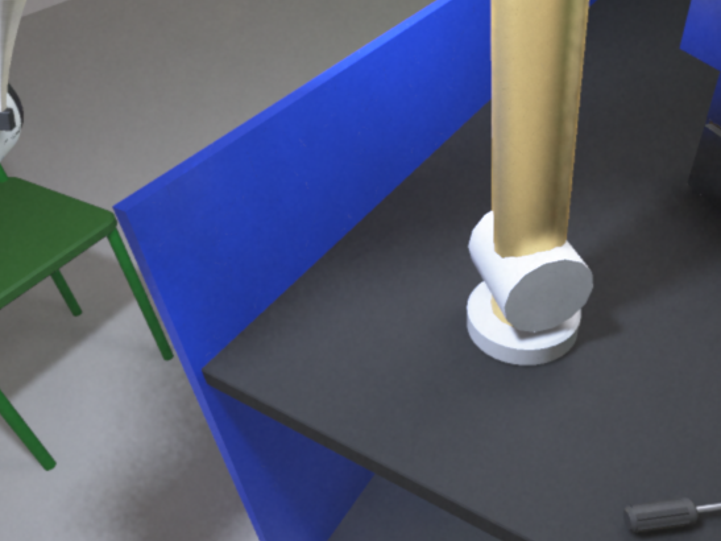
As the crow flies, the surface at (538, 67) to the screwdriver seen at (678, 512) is 414 millimetres.
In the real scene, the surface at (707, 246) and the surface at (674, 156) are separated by 248 millimetres, point to point.
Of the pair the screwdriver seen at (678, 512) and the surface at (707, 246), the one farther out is the surface at (707, 246).
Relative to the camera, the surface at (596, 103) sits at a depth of 1206 millimetres.
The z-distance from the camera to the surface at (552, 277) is 647 millimetres.
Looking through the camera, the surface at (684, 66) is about 1296 millimetres away.
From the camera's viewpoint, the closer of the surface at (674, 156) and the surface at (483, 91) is the surface at (674, 156).
